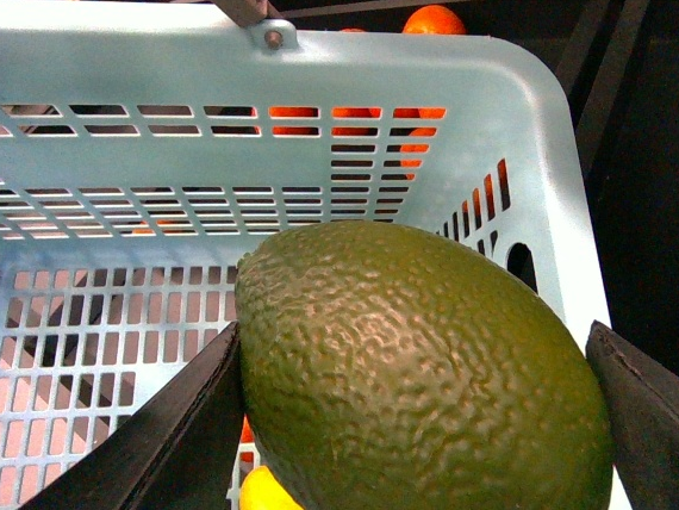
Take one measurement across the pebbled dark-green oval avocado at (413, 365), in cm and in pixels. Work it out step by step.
True size ≈ 6.1 cm
Endpoints: (241, 365), (589, 365)
Apparent size = 589 - 241 = 348 px
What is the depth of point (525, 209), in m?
0.192
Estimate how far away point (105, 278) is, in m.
0.348
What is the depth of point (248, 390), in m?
0.084
